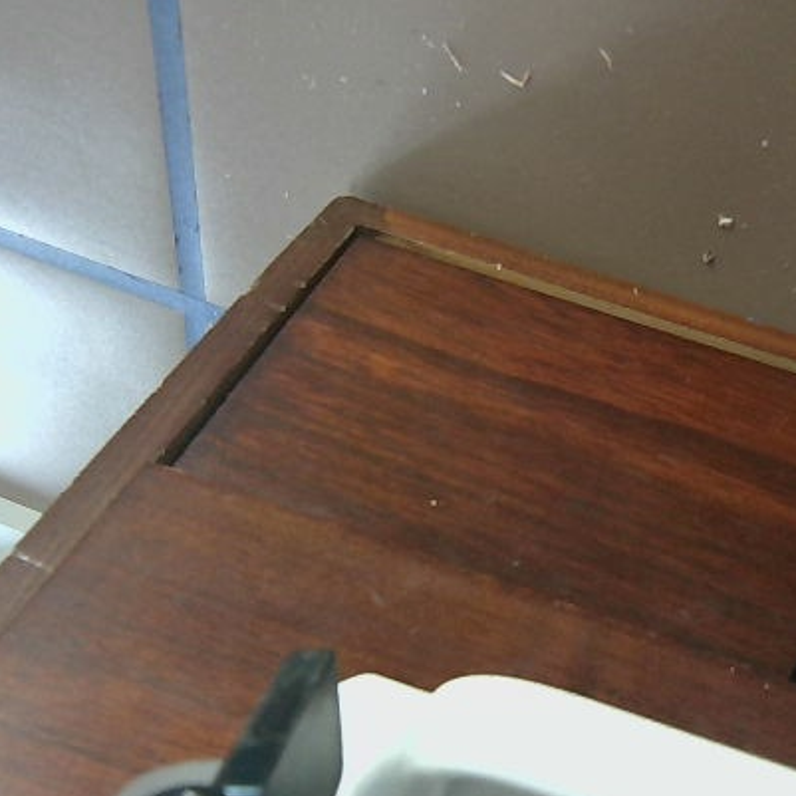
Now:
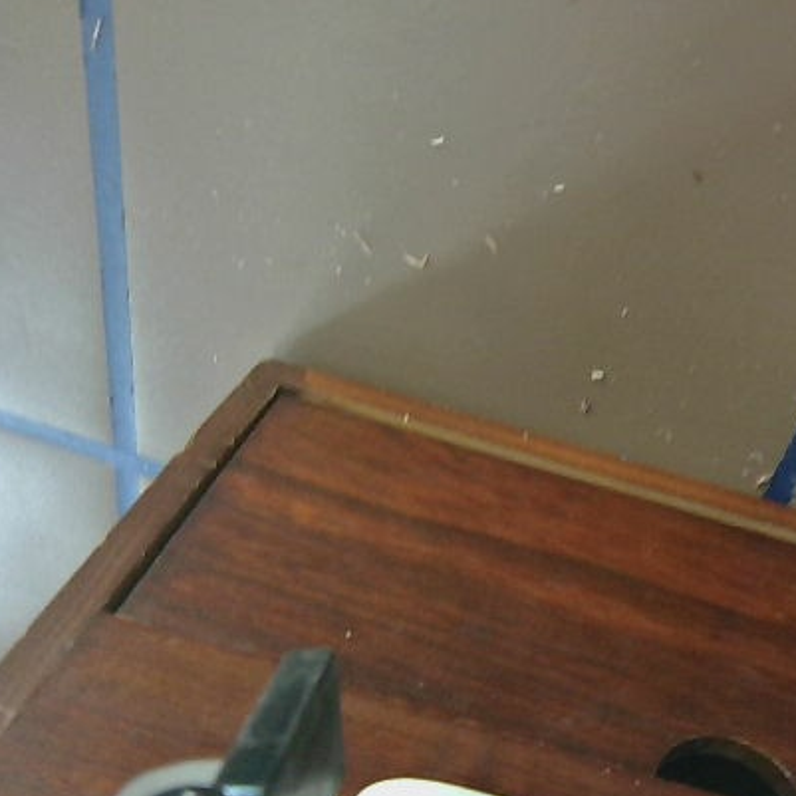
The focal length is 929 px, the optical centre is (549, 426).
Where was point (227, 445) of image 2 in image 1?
[297, 288]
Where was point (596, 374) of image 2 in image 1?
[724, 219]
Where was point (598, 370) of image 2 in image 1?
[727, 215]
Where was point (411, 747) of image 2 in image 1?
[505, 635]
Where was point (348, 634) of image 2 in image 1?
[433, 502]
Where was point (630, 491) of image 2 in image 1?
[757, 357]
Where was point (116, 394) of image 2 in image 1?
[181, 235]
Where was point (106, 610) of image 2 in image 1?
[160, 462]
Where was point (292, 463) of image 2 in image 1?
[371, 310]
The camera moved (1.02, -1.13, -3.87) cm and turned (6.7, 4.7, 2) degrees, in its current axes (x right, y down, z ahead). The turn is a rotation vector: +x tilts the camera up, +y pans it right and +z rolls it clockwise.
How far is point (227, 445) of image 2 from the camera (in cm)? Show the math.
Match in image 1: (297, 288)
Lens distortion: small
With the camera's turn undone = (297, 288) rotated by (-6.7, -4.7, -2) degrees = (213, 406)
Parallax in y = 406 - 445 = -39 px
Pixels from centre = 406 - 426 = -20 px
Depth = (focal length · move down - pixels from centre · move ahead) / parallax = (929 · (-1.13) - (-20) · (-3.87)) / (-39) = (-1049.77 - 77.4) / (-39) = -1127.17 / (-39) = 28.9 cm
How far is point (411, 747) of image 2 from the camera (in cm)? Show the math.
Match in image 1: (505, 635)
Lens distortion: small
With the camera's turn undone = (505, 635) rotated by (-6.7, -4.7, -2) degrees = (435, 758)
Parallax in x = 435 - 411 = 24 px
Pixels from centre = 435 - 549 = -114 px
Depth = (focal length · move right - pixels from centre · move ahead) / parallax = (929 · 1.02 - (-114) · (-3.87)) / 24 = (947.58 - 441.18) / 24 = 506.4 / 24 = 21.1 cm
